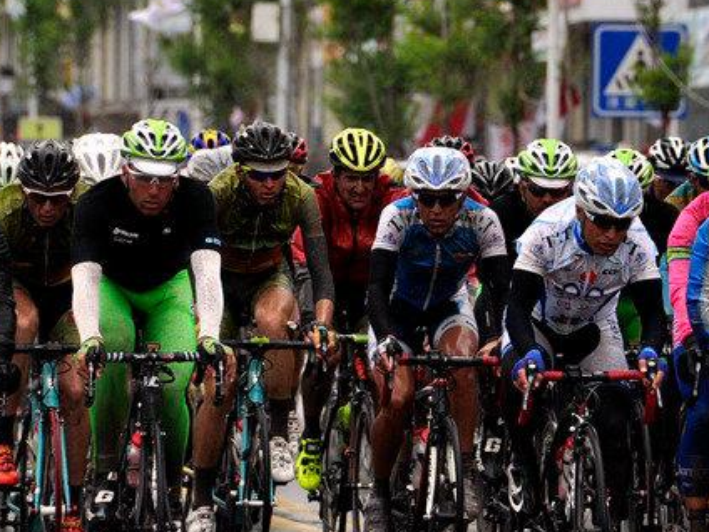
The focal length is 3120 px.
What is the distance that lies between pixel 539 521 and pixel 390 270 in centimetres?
141

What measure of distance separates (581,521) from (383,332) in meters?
1.54

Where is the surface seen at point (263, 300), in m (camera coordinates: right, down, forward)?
(-0.44, 0.17, 15.28)

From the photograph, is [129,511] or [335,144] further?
[335,144]

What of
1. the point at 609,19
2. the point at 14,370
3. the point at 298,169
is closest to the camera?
the point at 14,370

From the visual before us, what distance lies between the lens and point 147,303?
13640mm

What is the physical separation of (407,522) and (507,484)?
57 centimetres

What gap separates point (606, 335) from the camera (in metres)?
13.5

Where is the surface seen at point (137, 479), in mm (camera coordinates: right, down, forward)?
(-884, 871, 12811)

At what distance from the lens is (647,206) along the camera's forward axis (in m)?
16.6

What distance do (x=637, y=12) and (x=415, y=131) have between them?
685 inches

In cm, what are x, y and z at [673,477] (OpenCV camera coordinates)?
(158, 105, 1544)

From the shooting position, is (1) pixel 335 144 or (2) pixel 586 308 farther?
(1) pixel 335 144

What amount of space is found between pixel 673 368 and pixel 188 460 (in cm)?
258

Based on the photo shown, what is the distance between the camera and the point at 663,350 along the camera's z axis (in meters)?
15.5

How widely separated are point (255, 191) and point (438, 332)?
1334 millimetres

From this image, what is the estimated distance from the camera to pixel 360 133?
15.6 metres

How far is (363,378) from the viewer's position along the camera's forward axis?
14.4 meters

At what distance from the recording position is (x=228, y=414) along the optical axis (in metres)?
14.0

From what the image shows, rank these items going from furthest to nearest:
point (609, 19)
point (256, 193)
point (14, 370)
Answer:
1. point (609, 19)
2. point (256, 193)
3. point (14, 370)

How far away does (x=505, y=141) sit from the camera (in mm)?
43065

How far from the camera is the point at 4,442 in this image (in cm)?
1479

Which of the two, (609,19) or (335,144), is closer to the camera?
(335,144)
